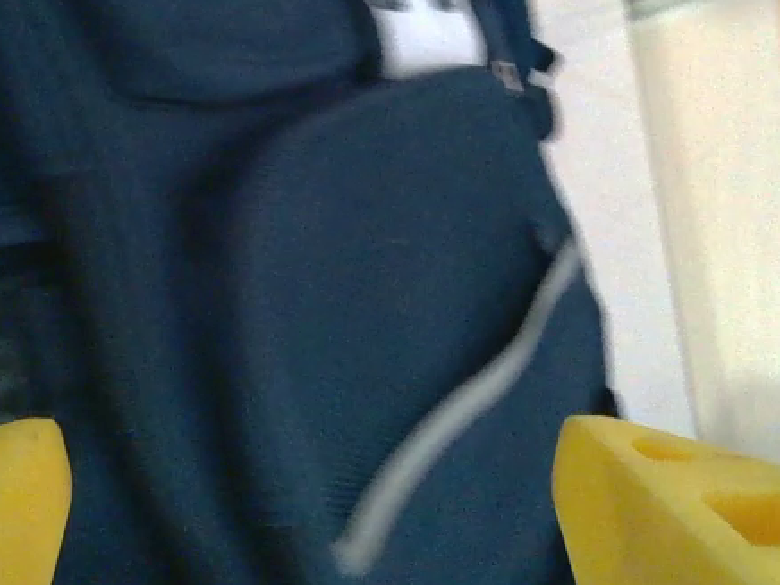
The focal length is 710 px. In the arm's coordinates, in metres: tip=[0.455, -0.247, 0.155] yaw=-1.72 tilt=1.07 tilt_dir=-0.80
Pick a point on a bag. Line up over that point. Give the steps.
Bag: at (152, 129)
Spot straight below the gripper: (95, 448)
Offset right in the image ≈ 0.012 m
Offset up in the image ≈ 0.069 m
Image right, in the arm's axes = (cos(yaw), sin(yaw)) = (cos(-1.72), sin(-1.72)) = (-0.149, -0.989)
Image up, in the arm's axes = (-sin(yaw), cos(yaw)) = (0.989, -0.149)
Move = offset right × image right + offset up × image up = 0.012 × (-0.149, -0.989) + 0.069 × (0.989, -0.149) = (0.066, -0.022) m
Goal = tip + move = (0.455, -0.247) + (0.066, -0.022) = (0.521, -0.269) m
Distance to move = √(0.066² + (-0.022)²) = 0.070 m
Already lined up (within 0.02 m)? 0.070 ≥ 0.02, so no
